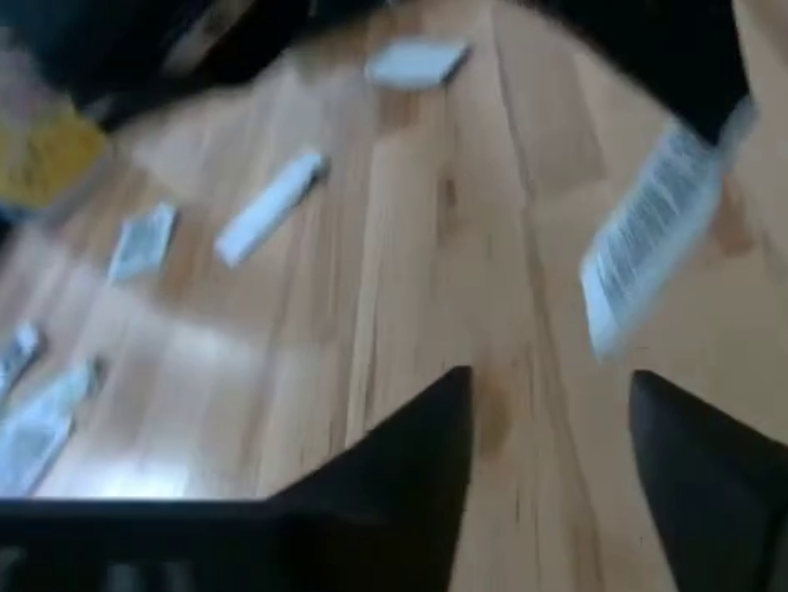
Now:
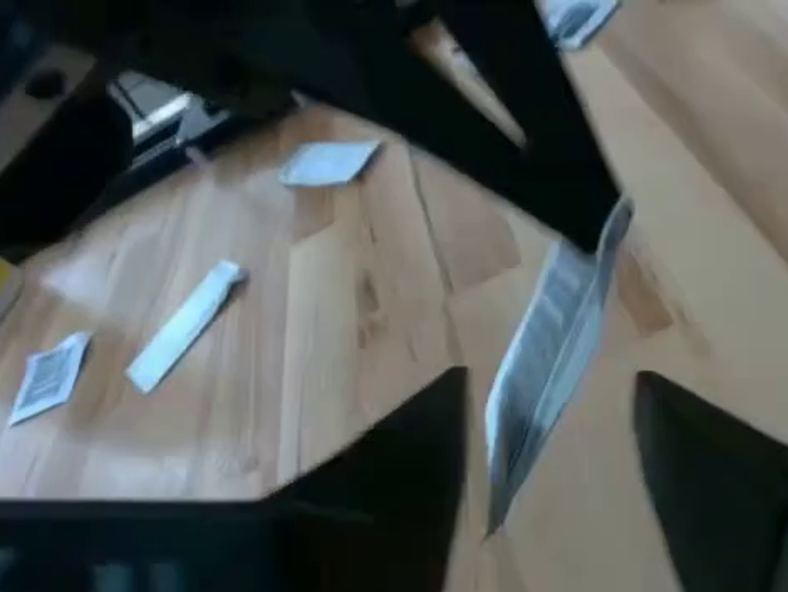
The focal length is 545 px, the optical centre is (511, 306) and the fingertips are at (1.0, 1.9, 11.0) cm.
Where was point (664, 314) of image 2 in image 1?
[747, 236]
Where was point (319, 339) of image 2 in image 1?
[399, 231]
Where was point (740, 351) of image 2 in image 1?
out of view
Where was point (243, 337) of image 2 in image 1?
[325, 223]
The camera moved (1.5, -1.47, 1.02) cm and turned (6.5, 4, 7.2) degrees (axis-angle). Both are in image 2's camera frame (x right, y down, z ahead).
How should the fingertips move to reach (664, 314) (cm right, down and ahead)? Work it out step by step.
Same point in image 1: (747, 236)
Lens distortion: small
Corrected for the turn = (747, 236) rotated by (-6.5, -4, -7.2) degrees = (695, 274)
Disparity in y = 274 - 314 = -40 px
Pixels from centre = 274 - 306 = -32 px
Depth = (focal length · move down - pixels from centre · move ahead) / disparity = (545 · (-1.47) - (-32) · 1.02) / (-40) = (-801.15 - (-32.64)) / (-40) = -768.51 / (-40) = 19.2 cm
Right of the camera = (x - centre x) · depth / focal length = (664 - 511) · 19.2 / 545 = 5.4 cm
Down from the camera = (y - centre y) · depth / focal length = (314 - 306) · 19.2 / 545 = 0.3 cm
Offset = (right, down, depth) - fingertips = (5.4, 0.3, 19.2) - (1.0, 1.9, 11.0) = (4.4, -1.6, 8.2) cm
Between the fingers? no
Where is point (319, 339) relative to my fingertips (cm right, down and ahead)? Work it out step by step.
Same point in image 1: (399, 231)
Lens distortion: small
Corrected for the turn = (399, 231) rotated by (-6.5, -4, -7.2) degrees = (355, 310)
Disparity in x = 355 - 319 = 36 px
Pixels from centre = 355 - 511 = -156 px
Depth = (focal length · move right - pixels from centre · move ahead) / disparity = (545 · 1.5 - (-156) · 1.02) / 36 = (817.5 - (-159.12)) / 36 = 976.62 / 36 = 27.1 cm
Right of the camera = (x - centre x) · depth / focal length = (319 - 511) · 27.1 / 545 = -9.5 cm
Down from the camera = (y - centre y) · depth / focal length = (339 - 306) · 27.1 / 545 = 1.6 cm
Offset = (right, down, depth) - fingertips = (-9.5, 1.6, 27.1) - (1.0, 1.9, 11.0) = (-10.5, -0.3, 16.1) cm
Between the fingers? no
